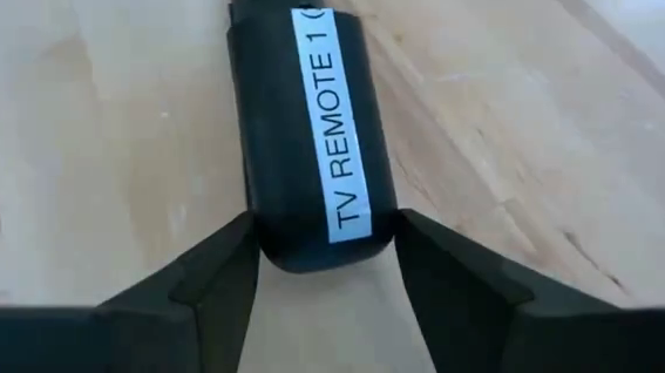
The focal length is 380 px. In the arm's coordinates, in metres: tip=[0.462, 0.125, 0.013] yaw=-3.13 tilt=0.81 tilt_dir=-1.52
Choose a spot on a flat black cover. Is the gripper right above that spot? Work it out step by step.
Flat black cover: at (311, 116)
Going straight down, the gripper lands at: (332, 227)
Gap right in the image ≈ -0.006 m
Gap up in the image ≈ 0.023 m
Image right, in the arm's axes = (cos(yaw), sin(yaw)) = (cos(-3.13), sin(-3.13)) = (-1.000, -0.012)
Image up, in the arm's axes = (-sin(yaw), cos(yaw)) = (0.012, -1.000)
Move = gap right × image right + gap up × image up = -0.006 × (-1.000, -0.012) + 0.023 × (0.012, -1.000) = (0.006, -0.023) m
Goal = tip + move = (0.462, 0.125) + (0.006, -0.023) = (0.468, 0.102) m
Length of the move = √(0.006² + (-0.023)²) = 0.024 m
Lined up (within 0.02 m)? 0.024 ≥ 0.02, so no
